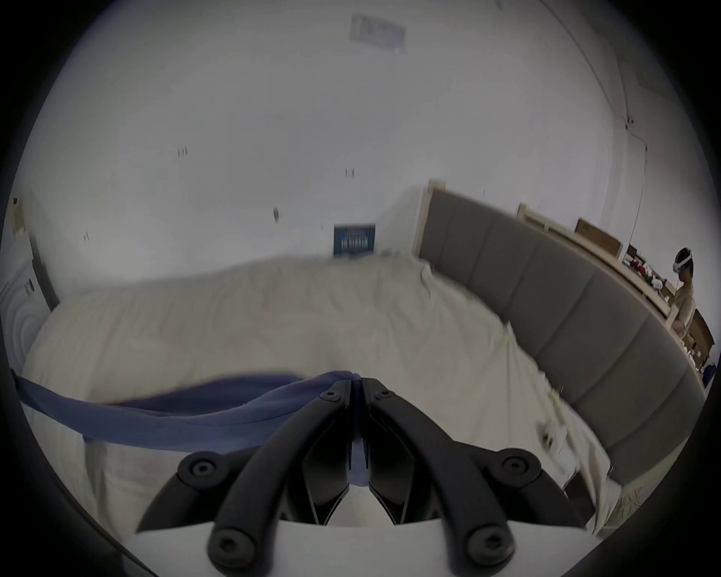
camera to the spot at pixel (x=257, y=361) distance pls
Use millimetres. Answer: 373 millimetres
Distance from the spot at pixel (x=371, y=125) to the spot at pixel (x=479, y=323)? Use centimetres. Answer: 75.6 centimetres
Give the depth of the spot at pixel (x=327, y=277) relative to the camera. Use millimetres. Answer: 654 millimetres
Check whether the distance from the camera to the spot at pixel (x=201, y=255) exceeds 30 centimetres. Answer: yes
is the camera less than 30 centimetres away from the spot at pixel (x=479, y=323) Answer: no
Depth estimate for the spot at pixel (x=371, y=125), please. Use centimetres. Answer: 64.1 centimetres
